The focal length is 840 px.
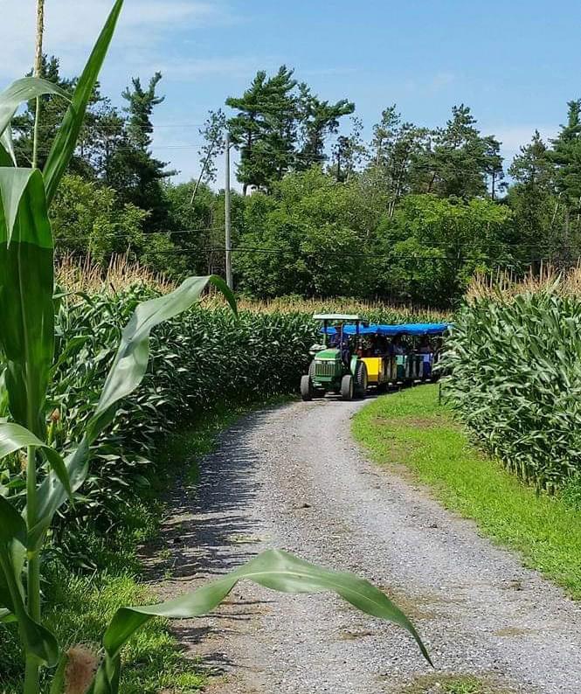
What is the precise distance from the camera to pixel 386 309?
38.6m

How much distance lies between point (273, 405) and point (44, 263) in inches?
770

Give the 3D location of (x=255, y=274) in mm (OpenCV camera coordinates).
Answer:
(-2005, -4136, 48219)

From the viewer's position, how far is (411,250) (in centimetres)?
5500

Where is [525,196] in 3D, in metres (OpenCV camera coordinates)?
(17.48, -11.21, 62.50)

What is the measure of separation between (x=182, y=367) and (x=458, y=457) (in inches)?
185

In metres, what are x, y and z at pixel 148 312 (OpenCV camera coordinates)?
(-0.31, -0.08, 1.83)

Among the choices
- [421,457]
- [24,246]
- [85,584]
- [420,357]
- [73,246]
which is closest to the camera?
[24,246]

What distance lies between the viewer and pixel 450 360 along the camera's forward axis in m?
14.7

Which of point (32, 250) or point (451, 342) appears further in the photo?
point (451, 342)

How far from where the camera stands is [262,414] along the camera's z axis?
19.0 metres

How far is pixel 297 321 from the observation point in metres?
25.9

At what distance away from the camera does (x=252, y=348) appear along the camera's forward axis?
72.6 feet

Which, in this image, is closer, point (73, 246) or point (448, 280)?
point (73, 246)

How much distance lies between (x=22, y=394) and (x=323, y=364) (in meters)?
19.7

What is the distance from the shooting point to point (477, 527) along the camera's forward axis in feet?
28.2

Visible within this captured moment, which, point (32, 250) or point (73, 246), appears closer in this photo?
point (32, 250)

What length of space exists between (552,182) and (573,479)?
61644 millimetres

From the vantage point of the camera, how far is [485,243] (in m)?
55.6

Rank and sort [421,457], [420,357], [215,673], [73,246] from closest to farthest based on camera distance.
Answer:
[215,673]
[421,457]
[420,357]
[73,246]

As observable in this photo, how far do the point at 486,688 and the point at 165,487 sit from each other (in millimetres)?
6224

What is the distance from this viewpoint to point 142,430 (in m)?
9.47

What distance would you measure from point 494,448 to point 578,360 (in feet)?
9.39
